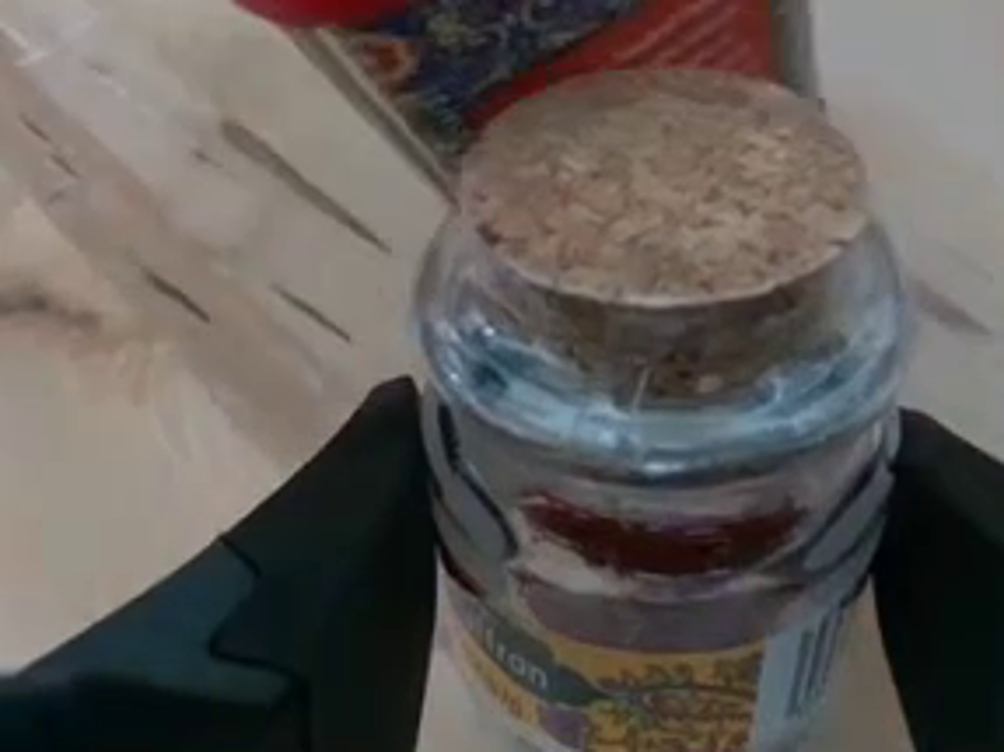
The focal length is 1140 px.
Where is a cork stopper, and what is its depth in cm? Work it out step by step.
Location: (659, 194)
Edges: (501, 304), (845, 140)
Size in pixels = √((845 − 501)² + (304 − 140)²) = 381 px
True size ≈ 2.9 cm
Distance = focal length × true size / size in pixels = 1140 × 2.9 / 381 = 8.7 cm
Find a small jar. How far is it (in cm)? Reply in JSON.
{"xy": [659, 299], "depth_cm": 7.4}
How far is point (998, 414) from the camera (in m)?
0.130
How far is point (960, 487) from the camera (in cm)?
8.6
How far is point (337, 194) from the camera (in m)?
0.161
